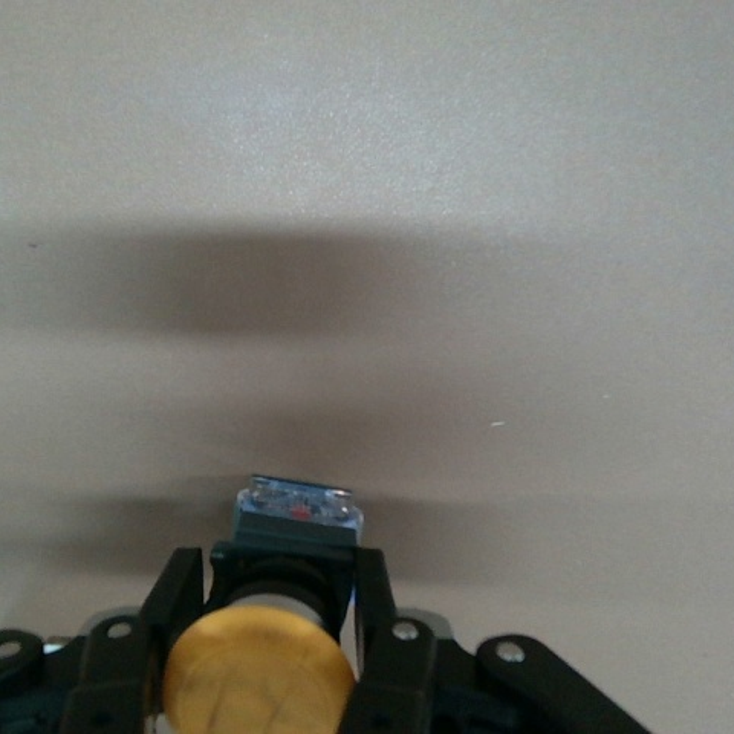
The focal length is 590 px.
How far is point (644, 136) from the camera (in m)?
0.160
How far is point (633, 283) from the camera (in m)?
0.169
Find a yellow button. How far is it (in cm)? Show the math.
Position in the image: (250, 669)
Edge pixels: (165, 669), (350, 669)
Apparent size = 350 − 165 = 185 px
Actual size ≈ 3.5 cm
Distance from the camera = focal length × actual size ÷ apparent size = 590 × 3.5 ÷ 185 = 11.2 cm
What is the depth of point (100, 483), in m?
0.184
